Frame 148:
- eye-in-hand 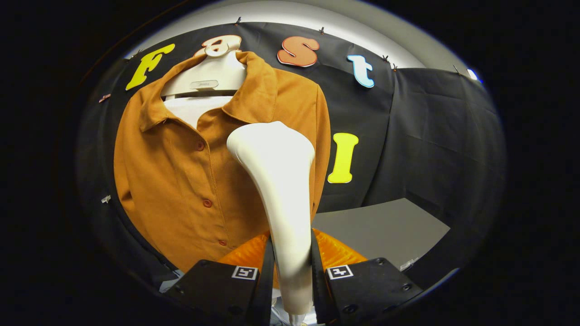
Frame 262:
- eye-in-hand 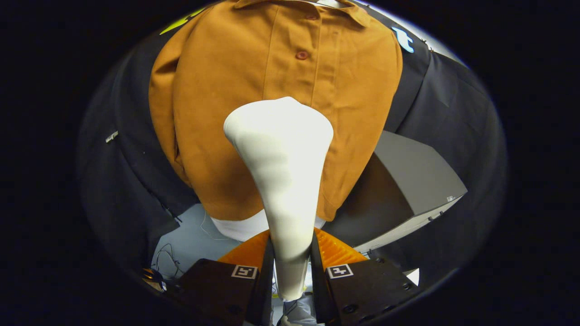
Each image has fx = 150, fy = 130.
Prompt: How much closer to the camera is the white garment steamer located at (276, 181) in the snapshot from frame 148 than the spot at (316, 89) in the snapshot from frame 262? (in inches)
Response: 2.6 inches

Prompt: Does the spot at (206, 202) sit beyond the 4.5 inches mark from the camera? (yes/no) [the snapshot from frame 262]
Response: Yes

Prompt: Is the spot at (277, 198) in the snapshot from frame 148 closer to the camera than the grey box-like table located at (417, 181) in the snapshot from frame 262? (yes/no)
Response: Yes

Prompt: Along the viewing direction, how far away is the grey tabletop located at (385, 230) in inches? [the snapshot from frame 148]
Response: Around 13.4 inches

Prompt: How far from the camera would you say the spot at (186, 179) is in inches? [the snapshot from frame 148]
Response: Around 7.1 inches

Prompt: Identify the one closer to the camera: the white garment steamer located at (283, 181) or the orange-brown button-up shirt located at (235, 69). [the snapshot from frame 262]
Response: The white garment steamer

